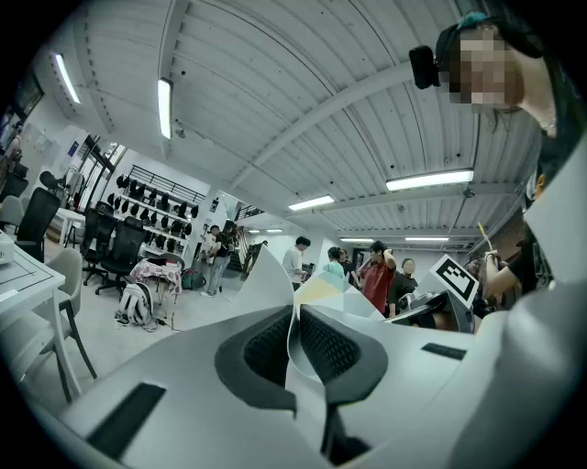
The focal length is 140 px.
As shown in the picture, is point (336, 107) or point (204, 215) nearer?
point (336, 107)

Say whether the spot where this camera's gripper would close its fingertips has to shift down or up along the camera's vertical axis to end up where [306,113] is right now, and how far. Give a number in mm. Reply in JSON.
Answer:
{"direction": "up", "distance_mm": 1608}

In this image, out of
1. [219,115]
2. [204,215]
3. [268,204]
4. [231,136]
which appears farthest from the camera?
[268,204]

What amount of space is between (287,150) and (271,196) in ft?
6.41

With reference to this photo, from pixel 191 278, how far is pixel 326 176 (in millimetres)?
3579

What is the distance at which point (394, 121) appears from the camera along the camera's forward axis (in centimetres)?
116.4

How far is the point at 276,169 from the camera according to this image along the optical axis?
2.79 m

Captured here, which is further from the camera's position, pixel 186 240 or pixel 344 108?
pixel 186 240

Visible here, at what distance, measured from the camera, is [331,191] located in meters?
3.08

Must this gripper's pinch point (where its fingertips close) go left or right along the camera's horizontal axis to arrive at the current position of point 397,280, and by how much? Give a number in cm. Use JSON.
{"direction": "right", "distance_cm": 149.2}

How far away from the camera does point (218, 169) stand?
3.14m

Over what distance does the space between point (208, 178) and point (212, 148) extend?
1.12 meters

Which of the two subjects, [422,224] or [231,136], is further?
[422,224]

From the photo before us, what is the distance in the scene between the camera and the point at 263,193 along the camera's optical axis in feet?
12.88

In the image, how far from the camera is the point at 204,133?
1.99 meters

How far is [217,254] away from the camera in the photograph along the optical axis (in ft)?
9.06

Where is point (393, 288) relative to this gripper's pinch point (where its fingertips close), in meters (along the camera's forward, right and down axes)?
(1.599, 1.404, 0.737)

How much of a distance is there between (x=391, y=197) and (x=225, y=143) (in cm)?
344.5

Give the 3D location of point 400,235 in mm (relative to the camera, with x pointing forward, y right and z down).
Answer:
(3733, 3246, 56)

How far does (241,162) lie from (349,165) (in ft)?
7.31

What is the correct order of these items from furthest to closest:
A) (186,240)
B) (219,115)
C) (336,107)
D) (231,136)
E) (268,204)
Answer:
1. (268,204)
2. (186,240)
3. (231,136)
4. (219,115)
5. (336,107)

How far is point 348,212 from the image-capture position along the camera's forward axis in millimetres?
3762

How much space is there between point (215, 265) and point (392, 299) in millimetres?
3301

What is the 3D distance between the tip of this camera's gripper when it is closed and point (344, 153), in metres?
2.38

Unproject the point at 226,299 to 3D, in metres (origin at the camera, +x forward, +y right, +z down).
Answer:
(2.741, -1.561, 1.456)

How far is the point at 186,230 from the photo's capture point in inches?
99.32

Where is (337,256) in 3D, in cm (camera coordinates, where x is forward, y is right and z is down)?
(207.0, 63.0, 35.3)
